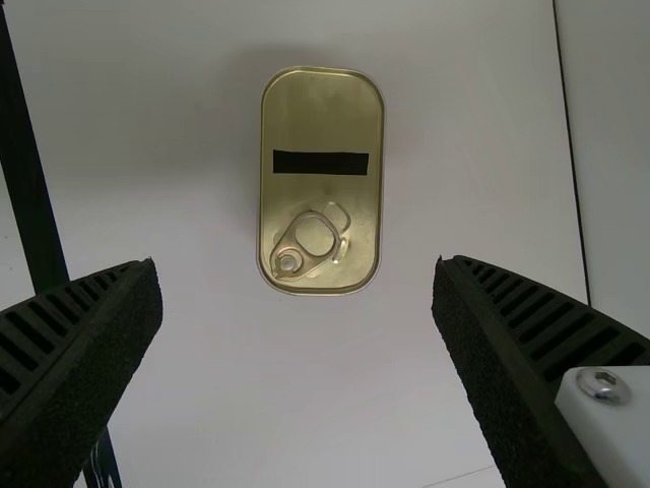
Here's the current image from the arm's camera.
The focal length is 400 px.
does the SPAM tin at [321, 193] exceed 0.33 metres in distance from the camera No
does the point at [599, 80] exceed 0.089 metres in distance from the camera Yes
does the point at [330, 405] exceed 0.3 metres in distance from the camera No
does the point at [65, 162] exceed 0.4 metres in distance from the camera No
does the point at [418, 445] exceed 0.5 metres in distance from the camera No
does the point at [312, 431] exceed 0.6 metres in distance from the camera No
